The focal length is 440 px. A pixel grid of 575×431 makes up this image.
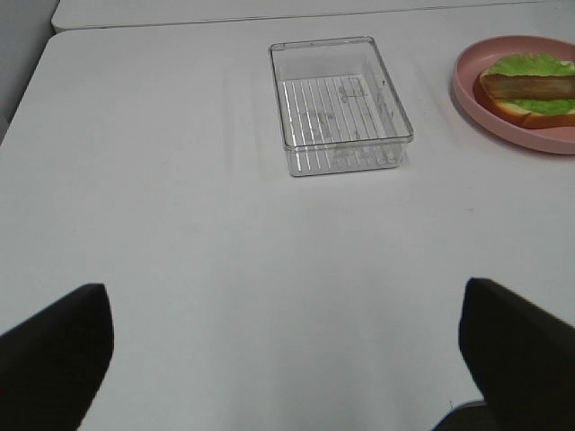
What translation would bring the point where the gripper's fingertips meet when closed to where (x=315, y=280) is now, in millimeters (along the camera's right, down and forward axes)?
(27, 44, 276)

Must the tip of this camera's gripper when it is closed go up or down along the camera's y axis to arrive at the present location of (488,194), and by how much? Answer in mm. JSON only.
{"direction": "up", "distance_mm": 33}

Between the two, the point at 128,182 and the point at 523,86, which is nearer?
the point at 128,182

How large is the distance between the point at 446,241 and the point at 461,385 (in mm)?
133

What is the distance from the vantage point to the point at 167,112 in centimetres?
55.1

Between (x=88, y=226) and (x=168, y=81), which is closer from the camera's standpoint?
(x=88, y=226)

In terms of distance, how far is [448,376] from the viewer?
0.34 m

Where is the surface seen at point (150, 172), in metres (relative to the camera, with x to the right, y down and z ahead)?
(-0.148, -0.025, 0.485)

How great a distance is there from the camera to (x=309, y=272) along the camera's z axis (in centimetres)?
40.2

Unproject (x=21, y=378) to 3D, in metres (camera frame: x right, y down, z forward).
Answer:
(-0.048, 0.033, 0.081)

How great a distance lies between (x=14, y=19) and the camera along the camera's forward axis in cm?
60.2

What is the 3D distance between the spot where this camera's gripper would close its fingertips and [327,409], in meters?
0.24

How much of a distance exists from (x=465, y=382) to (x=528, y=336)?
0.934 feet

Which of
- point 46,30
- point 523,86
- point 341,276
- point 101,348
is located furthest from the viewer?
point 46,30

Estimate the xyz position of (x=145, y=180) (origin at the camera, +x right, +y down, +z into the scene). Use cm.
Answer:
(-15.0, -1.7, 47.9)

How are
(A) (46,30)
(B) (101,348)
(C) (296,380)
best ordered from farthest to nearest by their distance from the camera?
(A) (46,30)
(C) (296,380)
(B) (101,348)

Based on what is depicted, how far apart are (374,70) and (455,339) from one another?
0.33m

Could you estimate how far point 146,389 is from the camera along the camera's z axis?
0.34 meters

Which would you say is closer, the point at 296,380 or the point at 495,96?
the point at 296,380

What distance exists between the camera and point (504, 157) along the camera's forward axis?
494mm

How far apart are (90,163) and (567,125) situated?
540mm

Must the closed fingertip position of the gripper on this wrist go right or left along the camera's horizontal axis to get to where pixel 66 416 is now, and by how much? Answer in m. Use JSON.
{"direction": "left", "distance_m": 0.048}

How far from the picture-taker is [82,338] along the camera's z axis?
0.10 metres

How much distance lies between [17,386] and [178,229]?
36.1 cm

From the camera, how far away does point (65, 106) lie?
1.834ft

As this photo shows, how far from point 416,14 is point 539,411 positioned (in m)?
0.70

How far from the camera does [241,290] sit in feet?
1.28
